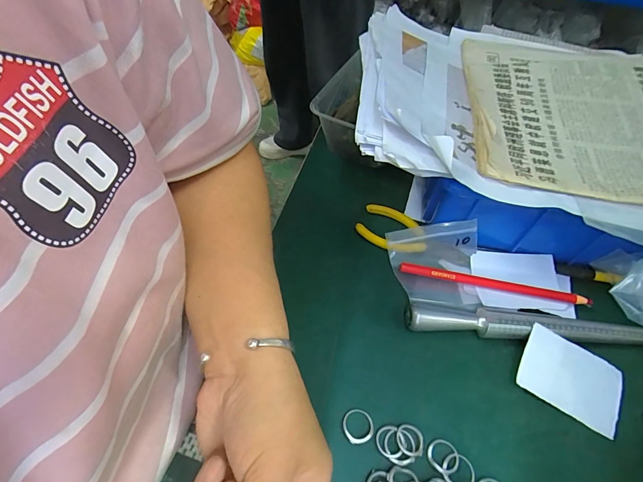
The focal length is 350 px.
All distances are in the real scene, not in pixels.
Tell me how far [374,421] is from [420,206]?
221mm

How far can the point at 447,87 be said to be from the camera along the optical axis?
0.323 metres

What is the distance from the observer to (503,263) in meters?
0.321

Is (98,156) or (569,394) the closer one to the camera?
(98,156)

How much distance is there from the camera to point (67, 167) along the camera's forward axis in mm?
140

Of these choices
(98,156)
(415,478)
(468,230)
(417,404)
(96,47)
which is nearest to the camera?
(96,47)

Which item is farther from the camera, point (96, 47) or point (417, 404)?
point (417, 404)

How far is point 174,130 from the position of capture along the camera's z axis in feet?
0.654

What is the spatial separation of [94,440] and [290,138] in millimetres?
1409

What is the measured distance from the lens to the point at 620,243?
29.8 cm

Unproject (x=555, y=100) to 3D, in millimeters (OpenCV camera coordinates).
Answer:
(214, -129, 316)

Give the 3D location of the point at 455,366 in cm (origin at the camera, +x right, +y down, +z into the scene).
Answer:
(10.7, 10.0, 27.5)

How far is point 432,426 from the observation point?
0.248m

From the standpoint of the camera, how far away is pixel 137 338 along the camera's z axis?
18.5 cm

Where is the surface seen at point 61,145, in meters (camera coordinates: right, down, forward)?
(-0.103, -0.038, 0.137)

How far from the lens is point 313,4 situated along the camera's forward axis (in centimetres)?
102.3

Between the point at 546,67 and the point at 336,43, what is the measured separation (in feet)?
2.876

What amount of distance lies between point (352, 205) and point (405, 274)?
107 millimetres

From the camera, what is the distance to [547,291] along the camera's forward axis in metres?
0.303

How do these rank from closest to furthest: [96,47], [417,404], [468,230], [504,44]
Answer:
[96,47], [417,404], [468,230], [504,44]

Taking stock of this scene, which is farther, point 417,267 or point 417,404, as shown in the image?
point 417,267

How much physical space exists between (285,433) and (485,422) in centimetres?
16.7

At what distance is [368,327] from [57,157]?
9.17 inches
